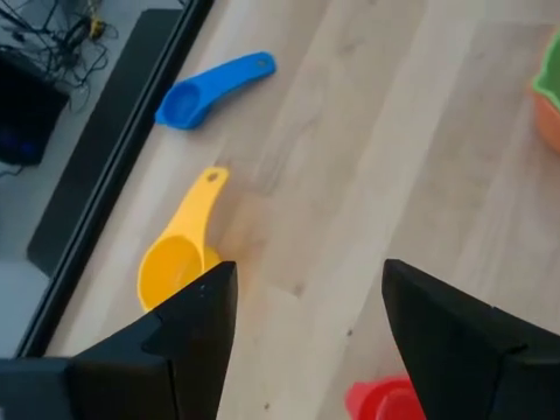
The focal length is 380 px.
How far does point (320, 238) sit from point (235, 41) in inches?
9.89

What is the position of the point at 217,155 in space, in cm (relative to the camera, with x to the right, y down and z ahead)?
(-6.3, -5.5, 38.3)

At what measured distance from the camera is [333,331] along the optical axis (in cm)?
27.9

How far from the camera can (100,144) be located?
2046 mm

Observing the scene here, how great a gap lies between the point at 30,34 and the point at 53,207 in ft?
4.990

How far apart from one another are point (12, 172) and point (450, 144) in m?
2.872

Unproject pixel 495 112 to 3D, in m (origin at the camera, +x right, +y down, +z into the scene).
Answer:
(0.154, -0.070, 0.269)

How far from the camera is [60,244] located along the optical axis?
6.448 feet

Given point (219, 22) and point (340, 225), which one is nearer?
point (340, 225)

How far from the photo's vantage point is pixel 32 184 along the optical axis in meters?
2.306

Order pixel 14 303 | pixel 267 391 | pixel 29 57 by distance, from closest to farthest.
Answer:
1. pixel 267 391
2. pixel 14 303
3. pixel 29 57

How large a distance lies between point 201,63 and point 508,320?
43.1 cm

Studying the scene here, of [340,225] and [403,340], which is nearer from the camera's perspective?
[403,340]

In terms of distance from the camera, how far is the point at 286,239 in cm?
31.9

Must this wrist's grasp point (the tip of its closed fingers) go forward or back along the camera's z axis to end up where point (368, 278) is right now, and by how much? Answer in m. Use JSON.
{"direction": "forward", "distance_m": 0.169}

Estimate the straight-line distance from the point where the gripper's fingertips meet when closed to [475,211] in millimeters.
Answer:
193

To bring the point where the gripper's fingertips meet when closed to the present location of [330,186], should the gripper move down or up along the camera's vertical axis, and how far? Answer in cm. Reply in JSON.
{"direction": "up", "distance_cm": 4.0}

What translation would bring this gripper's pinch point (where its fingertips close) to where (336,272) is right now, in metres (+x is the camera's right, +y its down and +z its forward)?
(0.033, 0.028, 0.181)

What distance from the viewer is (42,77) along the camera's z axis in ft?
7.737

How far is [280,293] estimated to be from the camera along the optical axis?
30.7 cm

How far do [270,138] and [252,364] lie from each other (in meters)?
0.200

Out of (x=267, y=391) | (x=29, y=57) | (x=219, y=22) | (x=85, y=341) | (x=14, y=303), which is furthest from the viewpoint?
(x=29, y=57)

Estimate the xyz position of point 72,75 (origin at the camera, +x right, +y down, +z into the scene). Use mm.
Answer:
(-1334, -868, 2433)

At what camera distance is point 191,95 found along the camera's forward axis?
0.400m

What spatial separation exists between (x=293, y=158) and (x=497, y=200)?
16.5cm

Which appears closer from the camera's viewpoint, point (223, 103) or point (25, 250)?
point (223, 103)

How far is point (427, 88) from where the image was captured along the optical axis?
29.8 centimetres
